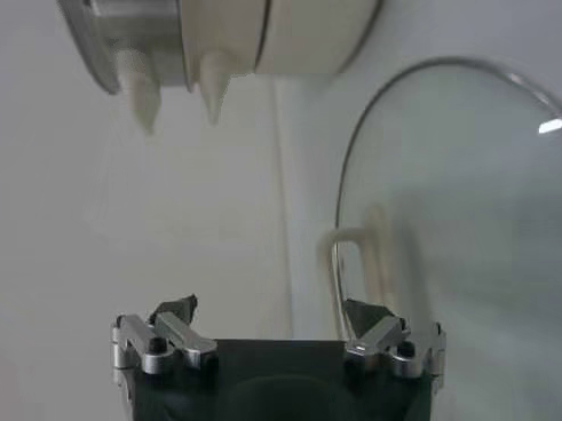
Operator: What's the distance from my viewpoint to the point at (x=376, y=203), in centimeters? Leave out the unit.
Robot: 29.4
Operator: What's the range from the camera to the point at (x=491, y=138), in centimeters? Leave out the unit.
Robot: 17.9
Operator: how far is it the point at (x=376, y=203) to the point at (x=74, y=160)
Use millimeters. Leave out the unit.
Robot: 482
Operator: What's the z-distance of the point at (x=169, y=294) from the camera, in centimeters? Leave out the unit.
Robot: 59.3
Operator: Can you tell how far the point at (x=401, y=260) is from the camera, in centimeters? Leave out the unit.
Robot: 26.6
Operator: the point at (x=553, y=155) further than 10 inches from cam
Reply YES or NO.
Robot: NO
